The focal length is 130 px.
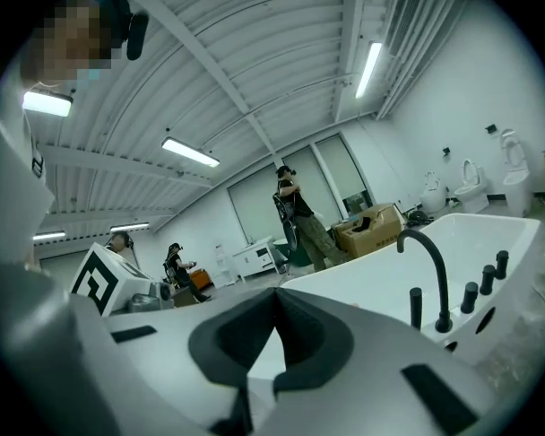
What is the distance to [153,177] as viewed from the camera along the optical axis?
7.767ft

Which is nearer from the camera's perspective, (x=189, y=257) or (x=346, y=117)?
(x=346, y=117)

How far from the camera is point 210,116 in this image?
1.78m

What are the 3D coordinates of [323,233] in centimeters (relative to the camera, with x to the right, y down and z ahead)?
(73.3, 22.6, 187.5)

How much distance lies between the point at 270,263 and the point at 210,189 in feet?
8.99

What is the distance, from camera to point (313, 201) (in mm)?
3443

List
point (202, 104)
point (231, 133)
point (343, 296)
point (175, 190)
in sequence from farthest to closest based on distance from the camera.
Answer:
point (175, 190) → point (231, 133) → point (202, 104) → point (343, 296)

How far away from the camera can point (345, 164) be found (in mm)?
3204

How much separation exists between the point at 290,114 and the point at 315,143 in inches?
48.65

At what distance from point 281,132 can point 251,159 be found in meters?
1.02

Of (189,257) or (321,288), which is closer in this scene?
(321,288)

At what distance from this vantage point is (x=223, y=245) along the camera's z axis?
3939 millimetres

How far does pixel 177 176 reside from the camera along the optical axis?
2.55m

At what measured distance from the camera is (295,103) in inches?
85.42

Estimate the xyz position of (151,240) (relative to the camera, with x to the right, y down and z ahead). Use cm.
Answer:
(-526.9, 96.0, 473.9)

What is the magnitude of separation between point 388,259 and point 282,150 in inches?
139.84

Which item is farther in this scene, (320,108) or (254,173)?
(254,173)

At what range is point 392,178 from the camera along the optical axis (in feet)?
8.81

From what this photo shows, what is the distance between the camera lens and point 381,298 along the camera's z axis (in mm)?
433

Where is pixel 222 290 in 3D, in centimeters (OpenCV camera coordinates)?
(-133.2, 191.4, 322.3)

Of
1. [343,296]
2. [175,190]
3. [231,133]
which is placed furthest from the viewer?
[175,190]

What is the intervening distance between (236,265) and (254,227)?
3.791 feet

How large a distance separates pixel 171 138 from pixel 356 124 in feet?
13.72
